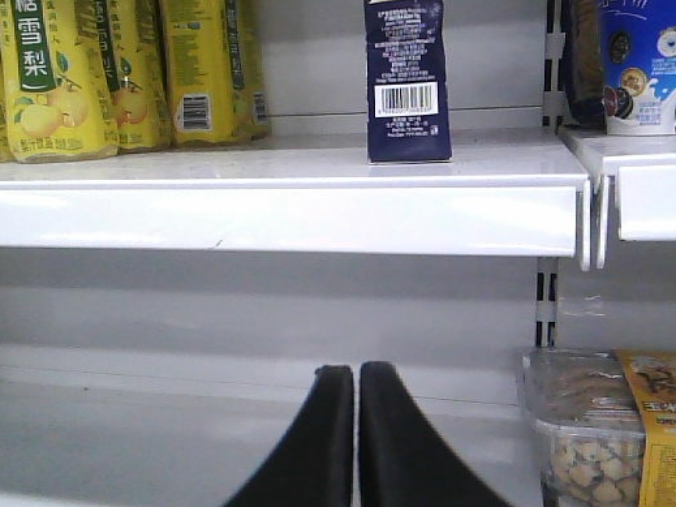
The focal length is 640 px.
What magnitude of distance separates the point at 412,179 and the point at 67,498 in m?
0.480

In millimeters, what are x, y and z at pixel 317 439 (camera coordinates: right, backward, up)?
(-3, -88, -26)

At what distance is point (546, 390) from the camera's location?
532 mm

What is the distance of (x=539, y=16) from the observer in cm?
55.6

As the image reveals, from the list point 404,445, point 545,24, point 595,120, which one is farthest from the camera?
point 545,24

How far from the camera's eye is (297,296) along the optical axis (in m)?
0.688

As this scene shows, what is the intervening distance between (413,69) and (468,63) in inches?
11.56

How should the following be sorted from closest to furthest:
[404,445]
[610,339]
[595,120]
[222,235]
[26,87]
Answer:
[404,445], [222,235], [26,87], [595,120], [610,339]

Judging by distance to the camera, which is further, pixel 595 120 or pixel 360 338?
pixel 360 338

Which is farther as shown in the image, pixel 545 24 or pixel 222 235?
pixel 545 24

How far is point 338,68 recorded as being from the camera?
2.008 ft

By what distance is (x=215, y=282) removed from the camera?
0.712 meters

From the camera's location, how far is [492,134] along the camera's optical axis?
0.504m

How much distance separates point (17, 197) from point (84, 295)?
471mm

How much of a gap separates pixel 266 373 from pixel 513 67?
41.3cm

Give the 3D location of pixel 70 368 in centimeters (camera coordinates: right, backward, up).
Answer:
(-32.9, -80.4, -14.2)

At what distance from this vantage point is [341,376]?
11.1 cm

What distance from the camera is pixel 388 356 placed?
67.7 cm

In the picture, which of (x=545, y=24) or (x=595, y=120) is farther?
(x=545, y=24)

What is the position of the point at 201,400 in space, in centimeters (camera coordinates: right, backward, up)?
(-15.7, -74.4, -17.0)

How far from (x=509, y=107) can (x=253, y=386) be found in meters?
0.408

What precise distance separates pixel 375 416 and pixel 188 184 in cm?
23.1

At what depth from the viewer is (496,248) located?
260 millimetres
